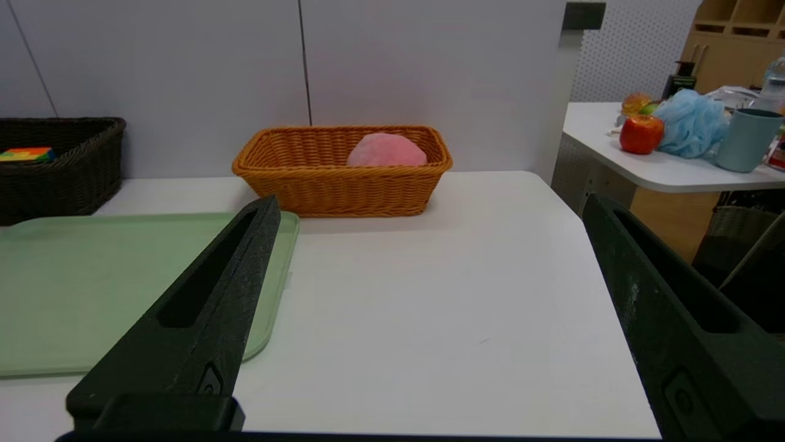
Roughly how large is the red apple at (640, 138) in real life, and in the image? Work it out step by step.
Real size: about 7.4 cm
Edges: (637, 153), (646, 115)
Size in the image = sqrt((646 - 637)^2 + (153 - 115)^2) = 39 px
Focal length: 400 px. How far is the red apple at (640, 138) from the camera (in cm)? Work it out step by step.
Distance = focal length * real size / size in the image = 400 * 7.4 / 39 = 75.9 cm
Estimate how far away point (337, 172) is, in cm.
49.8
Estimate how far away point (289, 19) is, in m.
0.588
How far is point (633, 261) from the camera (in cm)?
9.1
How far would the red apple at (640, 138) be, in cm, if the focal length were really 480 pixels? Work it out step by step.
Distance = focal length * real size / size in the image = 480 * 7.4 / 39 = 91.1 cm
